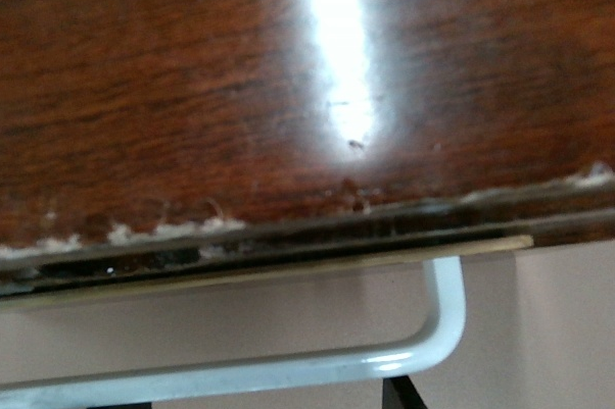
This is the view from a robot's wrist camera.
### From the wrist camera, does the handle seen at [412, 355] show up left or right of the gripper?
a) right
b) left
a) right

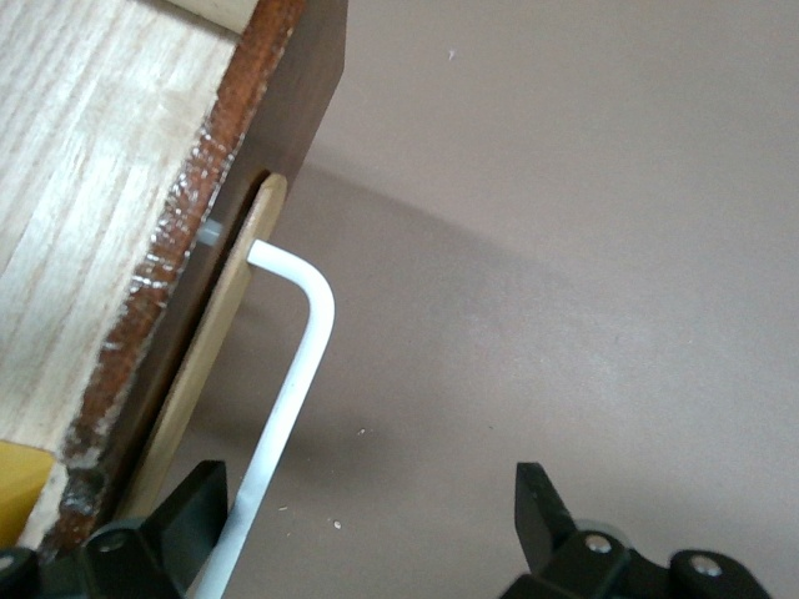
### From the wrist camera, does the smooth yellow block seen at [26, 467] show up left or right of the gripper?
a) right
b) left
b) left

